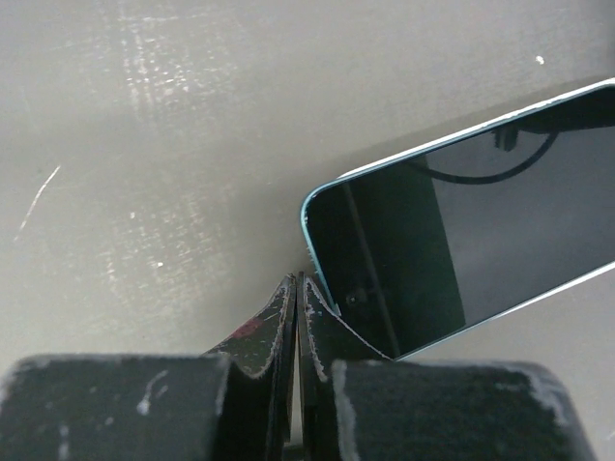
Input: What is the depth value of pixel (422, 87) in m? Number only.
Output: 0.160
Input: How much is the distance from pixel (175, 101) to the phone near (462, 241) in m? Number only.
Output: 0.128
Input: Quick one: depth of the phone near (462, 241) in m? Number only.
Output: 0.157
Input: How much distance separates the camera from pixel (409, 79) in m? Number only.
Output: 0.160
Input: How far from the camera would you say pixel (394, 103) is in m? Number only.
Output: 0.159
